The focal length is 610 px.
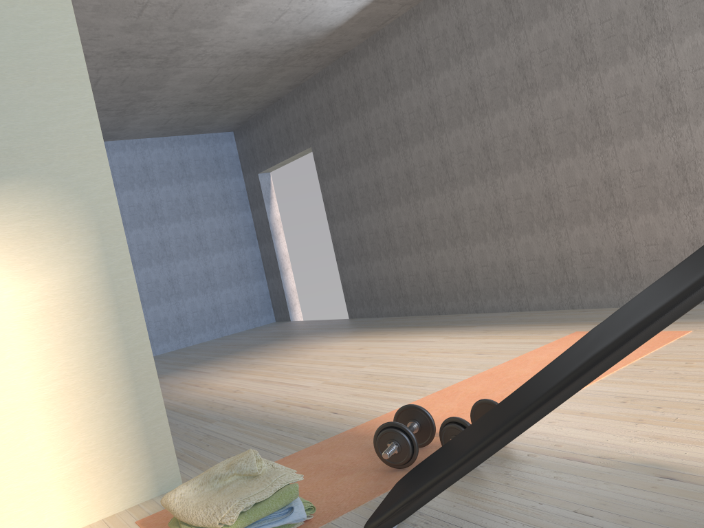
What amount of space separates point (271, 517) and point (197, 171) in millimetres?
6991

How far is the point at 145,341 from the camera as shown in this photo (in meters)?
2.54

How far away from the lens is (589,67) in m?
4.15

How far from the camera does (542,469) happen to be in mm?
1969

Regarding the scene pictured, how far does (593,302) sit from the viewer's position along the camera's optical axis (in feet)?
14.7

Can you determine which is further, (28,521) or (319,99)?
(319,99)

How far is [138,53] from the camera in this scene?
5.04m

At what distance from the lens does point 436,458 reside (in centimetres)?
165

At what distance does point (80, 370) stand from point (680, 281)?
2112 mm

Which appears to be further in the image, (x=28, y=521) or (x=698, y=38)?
(x=698, y=38)

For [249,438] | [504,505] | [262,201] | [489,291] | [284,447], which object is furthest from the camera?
[262,201]

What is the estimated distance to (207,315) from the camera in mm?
8161

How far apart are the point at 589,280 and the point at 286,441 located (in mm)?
2697

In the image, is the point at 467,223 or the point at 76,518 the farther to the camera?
the point at 467,223

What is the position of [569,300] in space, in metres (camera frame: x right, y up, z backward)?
(1.66, -0.27, -4.64)

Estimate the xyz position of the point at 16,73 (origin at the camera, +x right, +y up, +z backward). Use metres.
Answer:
(-1.30, 0.74, -2.37)

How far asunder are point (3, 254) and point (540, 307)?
3.84 metres

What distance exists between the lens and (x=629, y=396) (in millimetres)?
2468

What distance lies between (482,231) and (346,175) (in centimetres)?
197

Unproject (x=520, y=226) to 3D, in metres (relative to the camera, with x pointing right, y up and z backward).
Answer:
(1.35, 0.30, -4.88)

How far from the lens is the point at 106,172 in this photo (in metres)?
2.52

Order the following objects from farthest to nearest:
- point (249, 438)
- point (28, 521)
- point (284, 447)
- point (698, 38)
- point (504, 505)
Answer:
point (698, 38)
point (249, 438)
point (284, 447)
point (28, 521)
point (504, 505)

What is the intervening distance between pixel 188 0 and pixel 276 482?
359 cm
